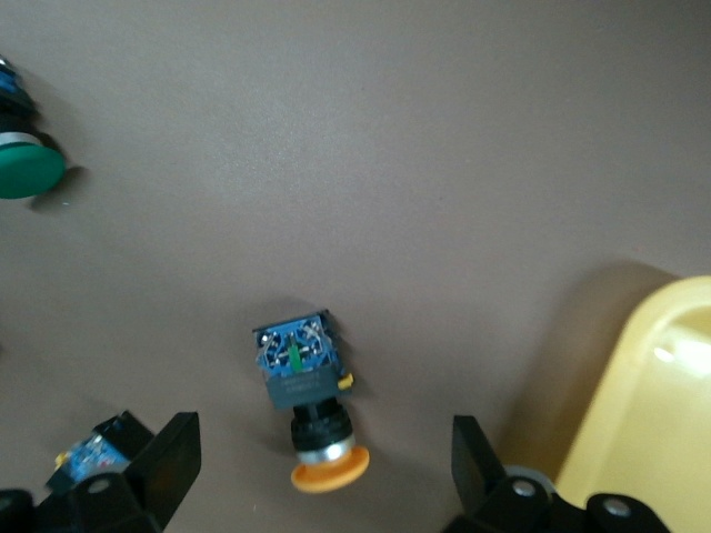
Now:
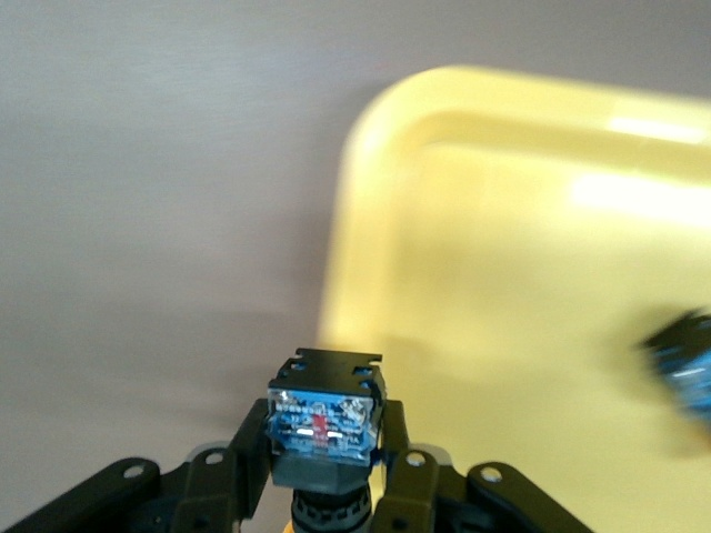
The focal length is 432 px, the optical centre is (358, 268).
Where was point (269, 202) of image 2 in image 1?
[504, 330]
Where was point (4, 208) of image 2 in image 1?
[274, 275]
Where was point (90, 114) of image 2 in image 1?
[377, 221]
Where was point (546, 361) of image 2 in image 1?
out of view
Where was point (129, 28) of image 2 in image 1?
[435, 166]
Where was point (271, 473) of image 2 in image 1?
on the gripper
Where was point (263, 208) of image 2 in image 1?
[498, 334]
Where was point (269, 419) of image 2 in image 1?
on the gripper
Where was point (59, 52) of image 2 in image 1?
[371, 169]
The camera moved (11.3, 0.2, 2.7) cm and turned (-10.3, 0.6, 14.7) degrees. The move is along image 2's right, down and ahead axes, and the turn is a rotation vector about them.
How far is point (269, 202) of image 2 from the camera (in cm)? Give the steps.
In image 1: (504, 330)
Lens distortion: small
Corrected for the turn = (504, 330) rotated by (10.3, -0.6, -14.7) degrees = (500, 214)
Parallax in x = 500 - 269 = 231 px
Pixels from centre = 500 - 358 = 142 px
Depth = (focal length · move right - pixels from centre · move ahead) / parallax = (432 · 11.3 - 142 · 2.7) / 231 = (4881.6 - 383.4) / 231 = 4498.2 / 231 = 19.5 cm
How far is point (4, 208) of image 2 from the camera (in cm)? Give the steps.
In image 1: (274, 275)
Lens distortion: small
Corrected for the turn = (274, 275) rotated by (10.3, -0.6, -14.7) degrees = (263, 220)
Parallax in x = 263 - 4 = 259 px
Pixels from centre = 263 - 358 = -95 px
Depth = (focal length · move right - pixels from centre · move ahead) / parallax = (432 · 11.3 - (-95) · 2.7) / 259 = (4881.6 - (-256.5)) / 259 = 5138.1 / 259 = 19.8 cm
